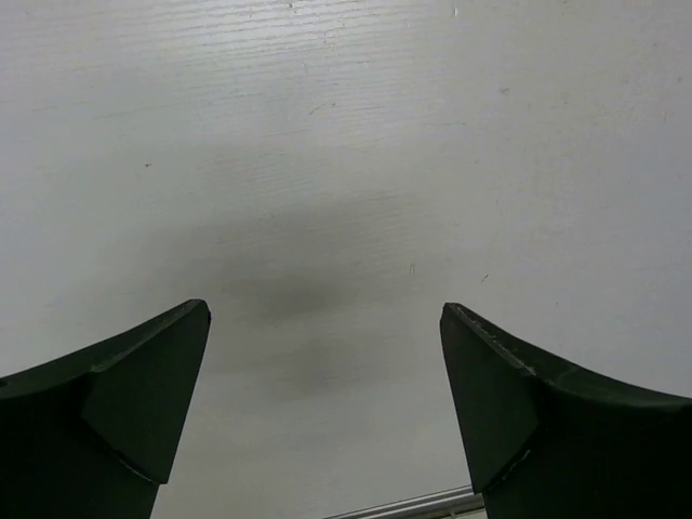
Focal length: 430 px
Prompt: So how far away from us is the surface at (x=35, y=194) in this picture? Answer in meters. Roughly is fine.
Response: 0.23 m

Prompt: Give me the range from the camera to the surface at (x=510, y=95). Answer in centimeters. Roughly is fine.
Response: 25 cm

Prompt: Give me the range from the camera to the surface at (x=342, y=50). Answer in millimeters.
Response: 227 mm

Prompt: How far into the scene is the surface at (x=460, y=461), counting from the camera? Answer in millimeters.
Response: 340 mm

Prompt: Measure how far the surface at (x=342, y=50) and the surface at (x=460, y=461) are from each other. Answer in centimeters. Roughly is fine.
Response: 31 cm

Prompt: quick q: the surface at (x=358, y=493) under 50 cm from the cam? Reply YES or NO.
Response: YES

